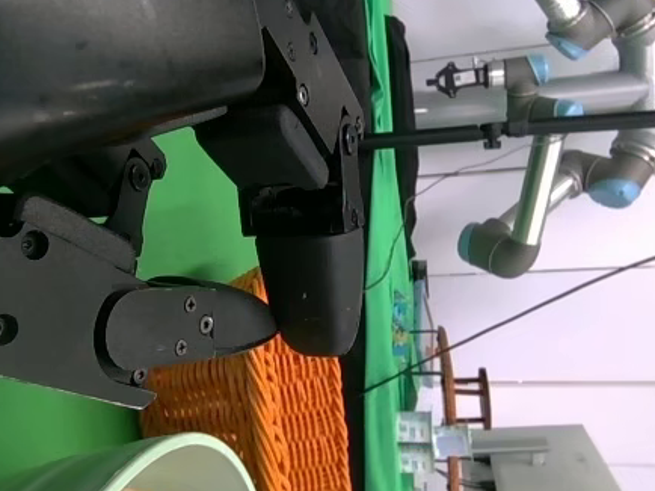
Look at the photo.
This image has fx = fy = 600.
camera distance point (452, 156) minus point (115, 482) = 1.92 m
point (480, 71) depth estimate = 1.46 m
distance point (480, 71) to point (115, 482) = 1.48 m
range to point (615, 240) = 2.08 m
